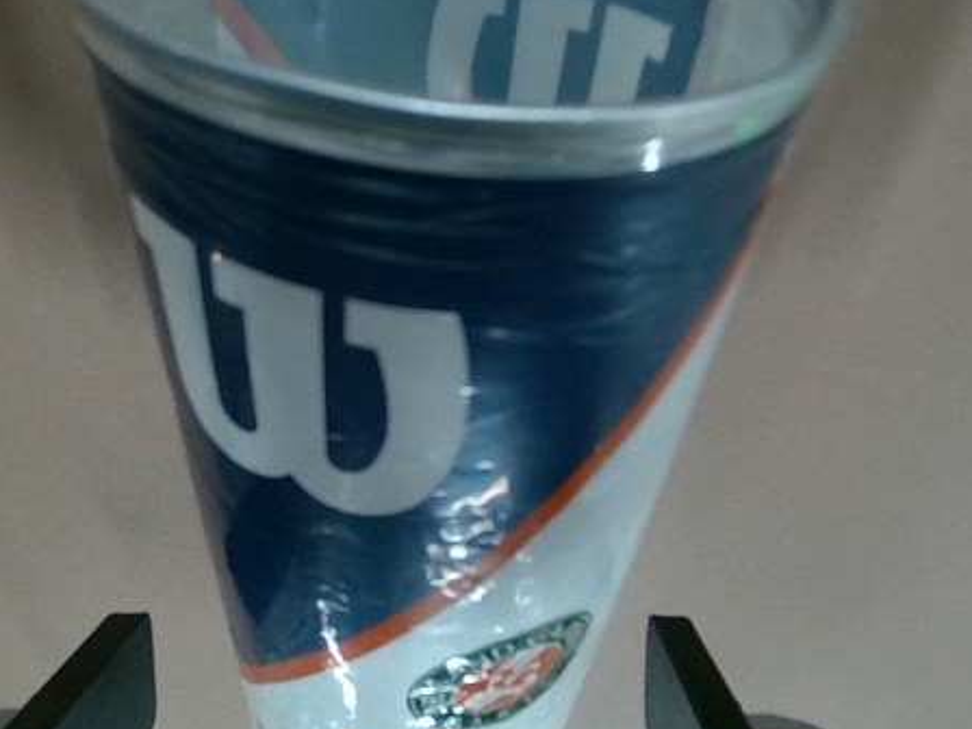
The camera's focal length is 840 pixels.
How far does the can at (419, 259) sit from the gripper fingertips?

roughly 12.2 centimeters

